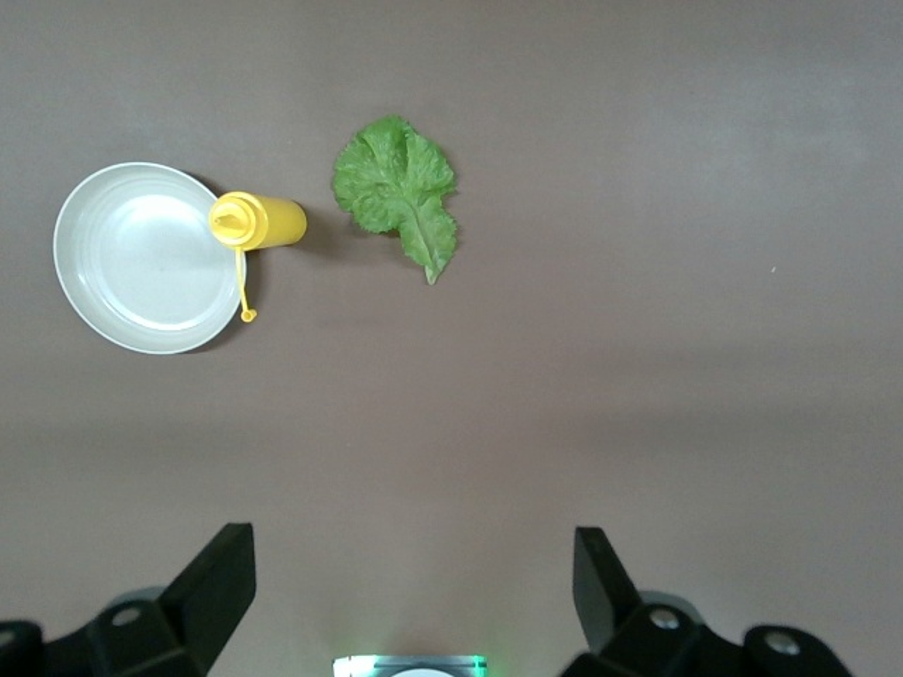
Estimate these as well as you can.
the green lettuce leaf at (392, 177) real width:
141 millimetres.
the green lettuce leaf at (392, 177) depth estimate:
564 millimetres.
